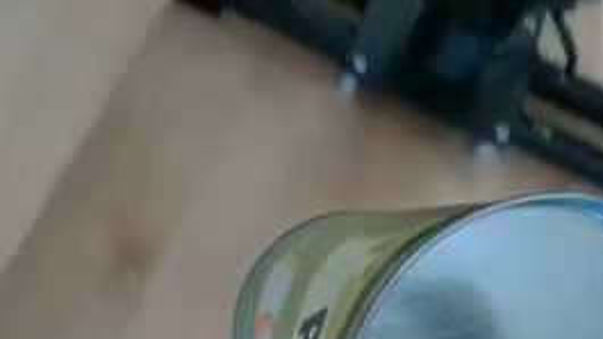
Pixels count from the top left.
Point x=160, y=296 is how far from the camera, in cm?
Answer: 40.7
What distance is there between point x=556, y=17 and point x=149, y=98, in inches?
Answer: 11.2
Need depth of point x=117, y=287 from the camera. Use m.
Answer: 0.402
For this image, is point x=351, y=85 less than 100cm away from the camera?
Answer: Yep.
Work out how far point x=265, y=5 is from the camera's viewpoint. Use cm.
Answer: 51.6
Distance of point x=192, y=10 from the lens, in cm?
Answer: 51.4
